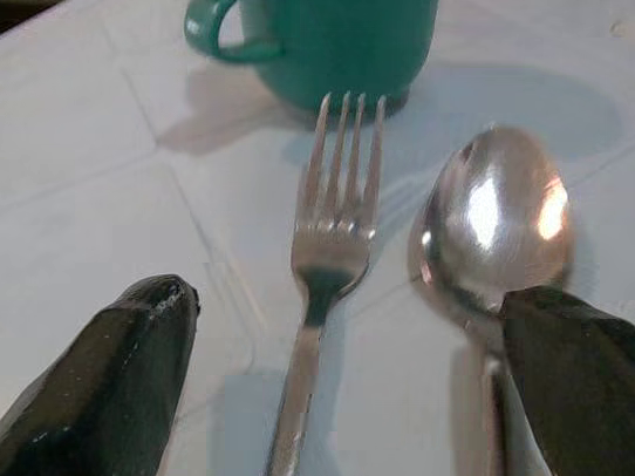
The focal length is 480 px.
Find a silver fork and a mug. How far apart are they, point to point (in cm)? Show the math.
Silver fork: pixel (335, 231), depth ≈ 13.6 cm
Mug: pixel (312, 49), depth ≈ 16.3 cm
Offset in the image plane ≈ 6.5 cm
Depth offset = 16.3 - 13.6 = 2.7 cm
Total distance = √(offset in the image plane² + depth offset²) = √(6.5² + 2.7²) = 7.0 cm
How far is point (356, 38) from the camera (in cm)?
16.1
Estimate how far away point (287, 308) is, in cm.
13.3
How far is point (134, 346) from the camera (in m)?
0.070
